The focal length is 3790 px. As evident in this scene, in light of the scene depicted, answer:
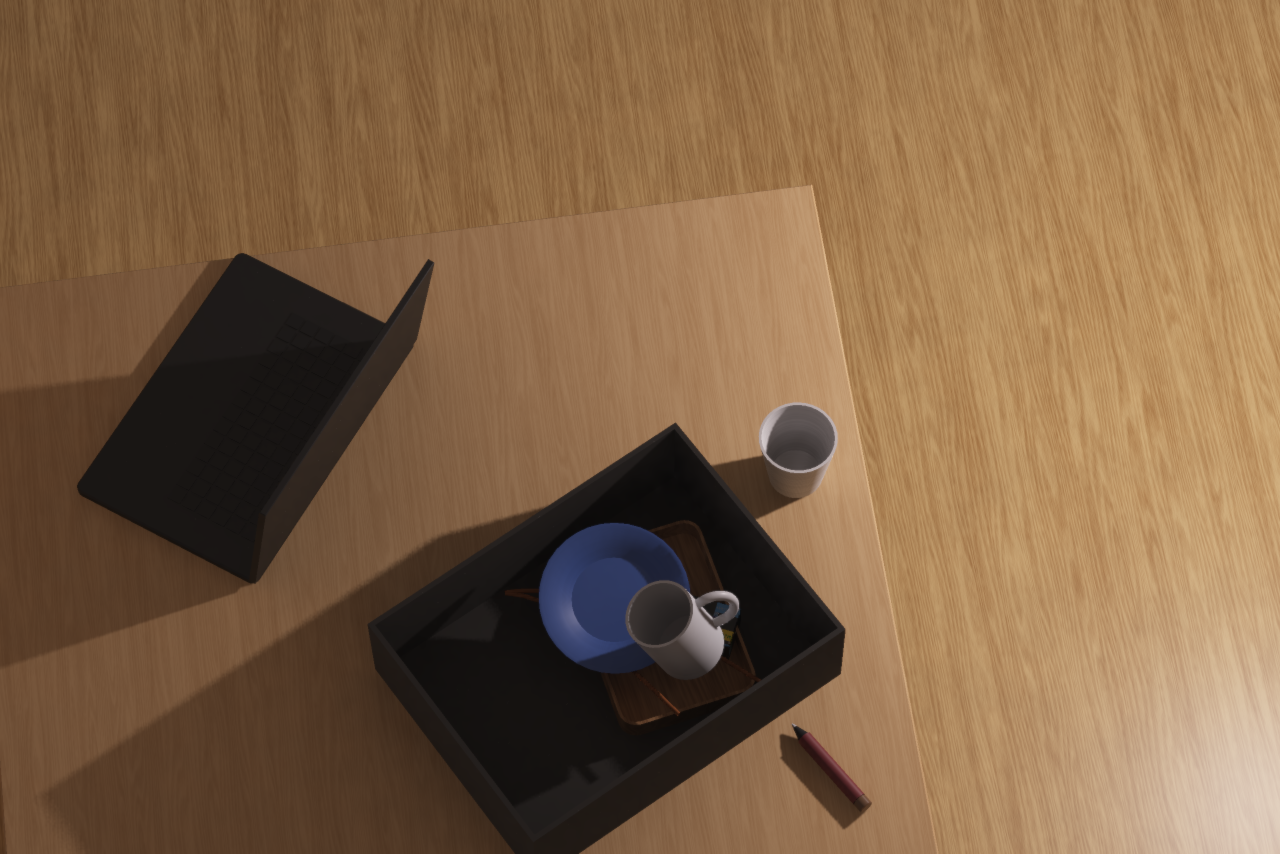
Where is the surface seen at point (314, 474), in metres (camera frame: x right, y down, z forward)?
(-0.350, 0.051, 4.071)

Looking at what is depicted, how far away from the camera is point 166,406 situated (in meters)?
4.199

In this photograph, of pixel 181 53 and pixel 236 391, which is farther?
pixel 181 53

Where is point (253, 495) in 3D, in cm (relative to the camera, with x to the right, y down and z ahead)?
(-42.3, 7.5, 414.8)

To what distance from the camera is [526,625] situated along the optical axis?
4.087 m

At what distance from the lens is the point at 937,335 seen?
16.328 feet

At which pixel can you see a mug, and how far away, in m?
[678,627], 4.008 m

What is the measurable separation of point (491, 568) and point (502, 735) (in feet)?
0.584

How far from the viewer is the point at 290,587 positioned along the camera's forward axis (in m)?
4.112

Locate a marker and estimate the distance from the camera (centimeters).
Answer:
(832, 769), 399.7 centimeters

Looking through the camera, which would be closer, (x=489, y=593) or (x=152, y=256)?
(x=489, y=593)

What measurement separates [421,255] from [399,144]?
84.0 centimetres

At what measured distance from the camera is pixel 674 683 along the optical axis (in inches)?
159.54

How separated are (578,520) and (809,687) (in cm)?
30.9

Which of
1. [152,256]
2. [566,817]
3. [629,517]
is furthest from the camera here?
[152,256]

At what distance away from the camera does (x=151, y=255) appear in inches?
198.32

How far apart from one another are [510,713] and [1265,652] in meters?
1.179

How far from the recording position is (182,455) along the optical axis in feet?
13.685

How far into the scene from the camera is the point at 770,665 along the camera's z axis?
4064 mm
